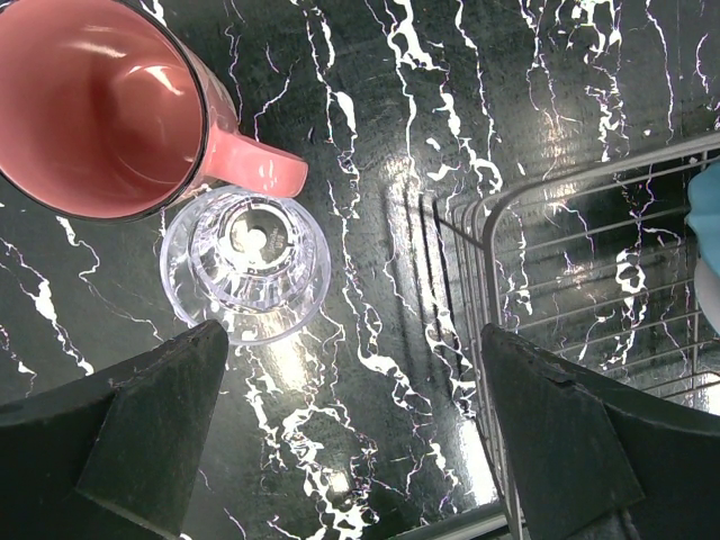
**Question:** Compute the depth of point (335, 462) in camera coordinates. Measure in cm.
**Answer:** 36.6 cm

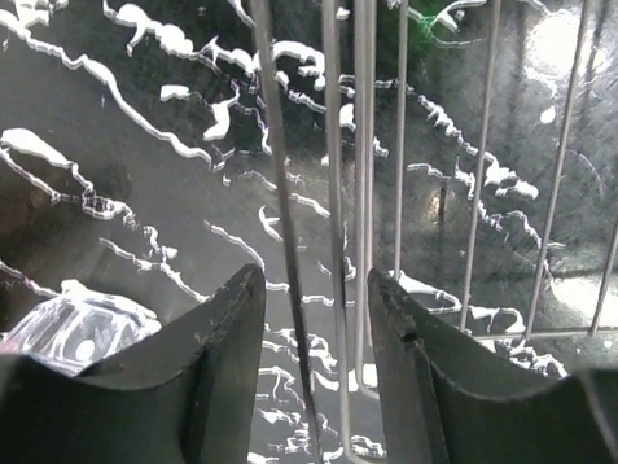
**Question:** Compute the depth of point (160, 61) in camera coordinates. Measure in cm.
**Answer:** 19.1 cm

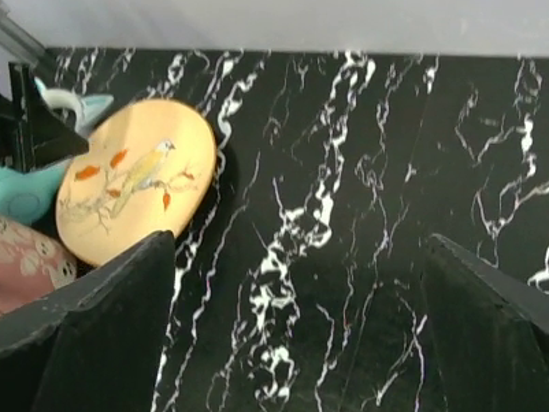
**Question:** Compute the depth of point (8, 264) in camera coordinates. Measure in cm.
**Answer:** 50.9 cm

